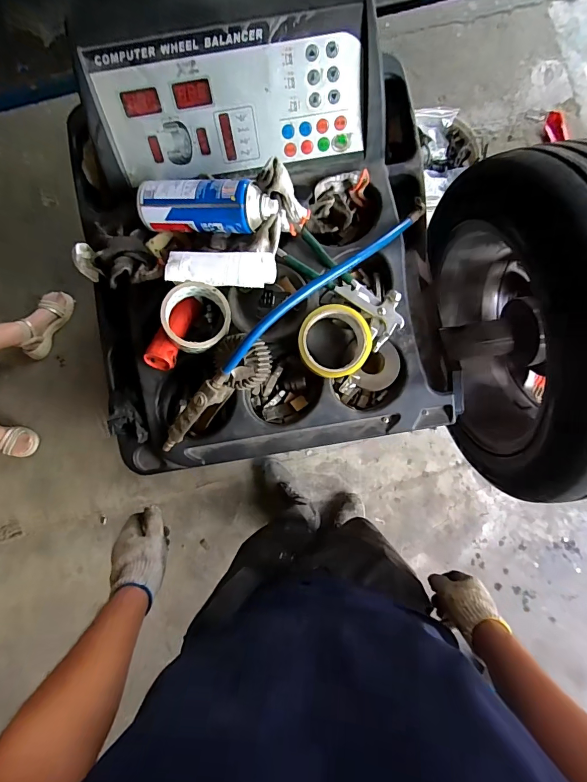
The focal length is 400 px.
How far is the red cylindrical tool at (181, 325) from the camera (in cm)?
55.6
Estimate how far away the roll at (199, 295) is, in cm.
51.8
